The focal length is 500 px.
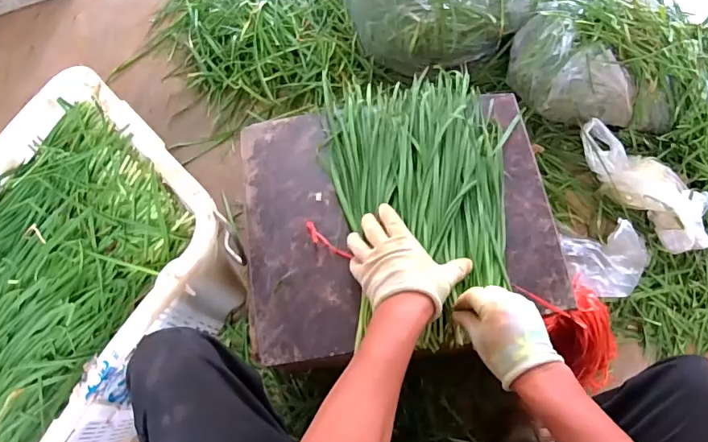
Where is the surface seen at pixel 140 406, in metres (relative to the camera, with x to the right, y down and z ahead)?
(-0.223, 0.176, 0.439)

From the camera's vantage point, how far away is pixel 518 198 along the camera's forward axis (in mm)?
701

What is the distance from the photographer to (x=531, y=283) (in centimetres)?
64.4

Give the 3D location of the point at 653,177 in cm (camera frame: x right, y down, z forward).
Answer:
(59.4, -10.0, 86.2)

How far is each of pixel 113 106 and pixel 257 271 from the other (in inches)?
14.12

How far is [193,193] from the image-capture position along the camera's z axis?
62.2 centimetres

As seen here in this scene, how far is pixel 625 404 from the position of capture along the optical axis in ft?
1.497

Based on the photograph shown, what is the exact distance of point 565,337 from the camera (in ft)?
2.119

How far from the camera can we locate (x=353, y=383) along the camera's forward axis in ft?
1.461

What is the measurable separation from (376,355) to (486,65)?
789 millimetres

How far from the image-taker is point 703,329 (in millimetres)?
832

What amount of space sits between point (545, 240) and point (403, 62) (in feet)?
1.778

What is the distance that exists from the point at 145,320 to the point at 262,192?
0.254 metres

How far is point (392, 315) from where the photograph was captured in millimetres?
505

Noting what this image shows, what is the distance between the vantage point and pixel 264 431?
484 mm

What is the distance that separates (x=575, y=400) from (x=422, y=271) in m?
0.219

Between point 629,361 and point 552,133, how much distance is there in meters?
0.512

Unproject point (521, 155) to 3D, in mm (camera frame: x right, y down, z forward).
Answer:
(254, -104, 726)
